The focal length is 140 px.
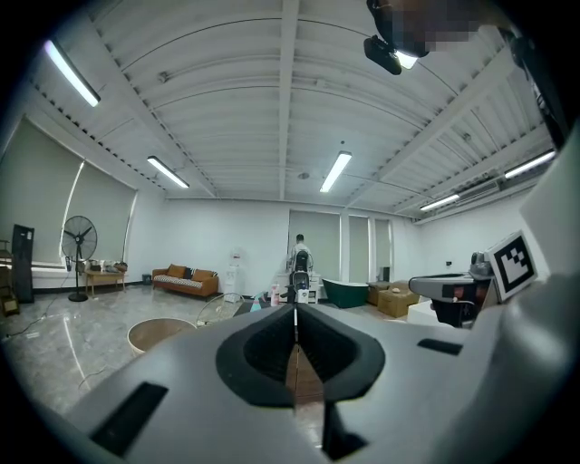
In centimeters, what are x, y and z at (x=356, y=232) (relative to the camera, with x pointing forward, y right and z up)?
(372.9, 188.8, 3.3)

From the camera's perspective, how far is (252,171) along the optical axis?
100.61 inches

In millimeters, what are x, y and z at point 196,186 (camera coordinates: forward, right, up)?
(3064, -2498, 1249)

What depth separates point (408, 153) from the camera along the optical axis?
4.853 feet

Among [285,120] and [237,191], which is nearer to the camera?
[285,120]

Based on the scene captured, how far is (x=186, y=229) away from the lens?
10.542ft

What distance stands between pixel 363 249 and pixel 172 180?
18.049ft

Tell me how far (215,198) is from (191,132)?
2167mm

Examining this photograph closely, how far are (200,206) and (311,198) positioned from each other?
3.056m

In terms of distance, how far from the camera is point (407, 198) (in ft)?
9.897

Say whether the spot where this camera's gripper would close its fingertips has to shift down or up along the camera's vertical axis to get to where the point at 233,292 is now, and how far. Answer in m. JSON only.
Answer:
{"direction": "down", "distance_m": 1.260}

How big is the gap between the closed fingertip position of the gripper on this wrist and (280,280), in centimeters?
296.1

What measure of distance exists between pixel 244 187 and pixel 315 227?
84.20 inches

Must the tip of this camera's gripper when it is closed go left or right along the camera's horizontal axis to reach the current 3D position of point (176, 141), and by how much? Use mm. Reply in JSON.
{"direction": "left", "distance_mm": 1851}

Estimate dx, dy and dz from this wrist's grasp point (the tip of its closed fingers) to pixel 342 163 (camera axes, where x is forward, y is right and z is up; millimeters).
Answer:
(1631, 709, 1045)

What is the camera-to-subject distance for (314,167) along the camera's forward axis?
2344 millimetres

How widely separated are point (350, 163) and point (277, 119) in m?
1.425

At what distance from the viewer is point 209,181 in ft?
9.420

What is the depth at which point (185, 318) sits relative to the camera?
64.79 inches

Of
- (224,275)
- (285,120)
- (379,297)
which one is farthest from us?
(224,275)

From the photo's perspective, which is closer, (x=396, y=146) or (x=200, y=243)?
(x=396, y=146)

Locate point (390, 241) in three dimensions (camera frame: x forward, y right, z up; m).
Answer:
(3.783, 3.133, -0.251)

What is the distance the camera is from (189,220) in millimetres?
3267

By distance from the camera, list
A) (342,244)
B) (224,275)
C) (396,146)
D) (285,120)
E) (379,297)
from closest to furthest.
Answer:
(285,120) → (396,146) → (379,297) → (224,275) → (342,244)

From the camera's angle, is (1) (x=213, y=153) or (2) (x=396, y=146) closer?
(2) (x=396, y=146)

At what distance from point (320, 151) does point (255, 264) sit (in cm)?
280.2

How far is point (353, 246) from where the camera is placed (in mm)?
3654
